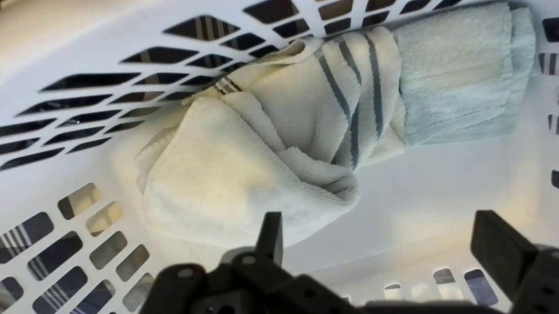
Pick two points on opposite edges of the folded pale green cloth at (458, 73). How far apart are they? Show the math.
Real size ≈ 12.8 cm
Edge pixels: (400, 78), (532, 68)
Size in pixels = √((532 - 400)² + (78 - 68)²) = 132 px
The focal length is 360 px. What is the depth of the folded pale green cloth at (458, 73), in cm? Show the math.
Distance from the camera = focal length × real size / size in pixels = 360 × 12.8 / 132 = 34.9 cm
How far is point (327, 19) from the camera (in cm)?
27.4
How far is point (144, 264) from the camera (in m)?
0.44
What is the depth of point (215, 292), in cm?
10.9
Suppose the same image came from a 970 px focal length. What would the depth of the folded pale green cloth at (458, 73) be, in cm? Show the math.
Distance from the camera = focal length × real size / size in pixels = 970 × 12.8 / 132 = 94.1 cm
